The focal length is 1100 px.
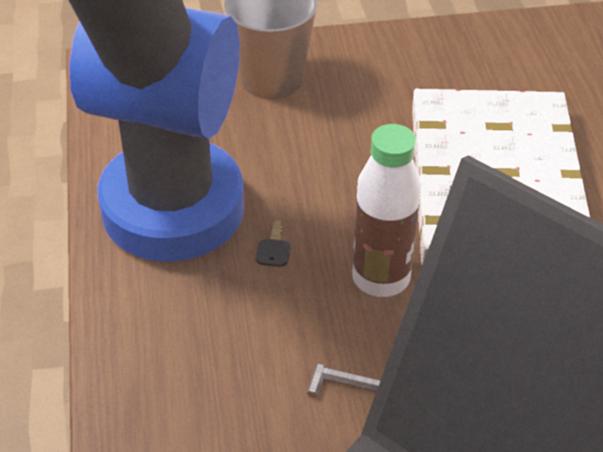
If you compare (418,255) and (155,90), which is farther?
(418,255)

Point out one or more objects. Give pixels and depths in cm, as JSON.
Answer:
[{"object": "cup", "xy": [272, 50], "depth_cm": 95.1}, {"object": "hex key", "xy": [338, 378], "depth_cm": 78.3}, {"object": "bottle", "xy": [386, 214], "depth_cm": 77.7}]

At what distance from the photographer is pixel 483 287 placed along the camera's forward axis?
0.660 metres

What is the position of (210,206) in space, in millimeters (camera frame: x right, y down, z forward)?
(-71, -15, 859)

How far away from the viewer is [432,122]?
3.106 feet

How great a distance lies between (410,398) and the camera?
71.3cm

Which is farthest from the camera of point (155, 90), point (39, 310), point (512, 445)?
point (39, 310)

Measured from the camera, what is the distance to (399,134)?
2.489 ft

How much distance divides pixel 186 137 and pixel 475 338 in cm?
26.8

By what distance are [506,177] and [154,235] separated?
0.309m

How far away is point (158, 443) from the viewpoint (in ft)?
2.466

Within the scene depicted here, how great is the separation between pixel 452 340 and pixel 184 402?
0.674 ft

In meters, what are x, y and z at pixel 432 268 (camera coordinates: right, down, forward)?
(0.081, 0.026, 0.679)

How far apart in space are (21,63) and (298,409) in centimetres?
159.9

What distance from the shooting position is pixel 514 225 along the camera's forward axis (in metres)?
0.638

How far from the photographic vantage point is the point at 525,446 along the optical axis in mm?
671

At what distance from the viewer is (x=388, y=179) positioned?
762 millimetres
